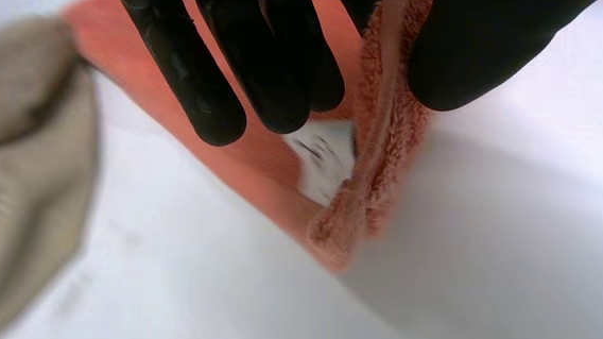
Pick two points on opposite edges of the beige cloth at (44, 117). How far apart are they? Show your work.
True size ≈ 17.8 cm
Endpoints: (44, 18), (44, 286)
Size in pixels = 286 - 18 = 268 px
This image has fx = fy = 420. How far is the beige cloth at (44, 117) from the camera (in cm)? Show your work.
Depth = focal length * true size / size in pixels = 420 * 17.8 / 268 = 27.9 cm
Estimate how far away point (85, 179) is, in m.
0.27
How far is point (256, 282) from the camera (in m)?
0.20
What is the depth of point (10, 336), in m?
0.23
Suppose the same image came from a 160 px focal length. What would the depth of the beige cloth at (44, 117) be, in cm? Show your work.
Depth = focal length * true size / size in pixels = 160 * 17.8 / 268 = 10.6 cm
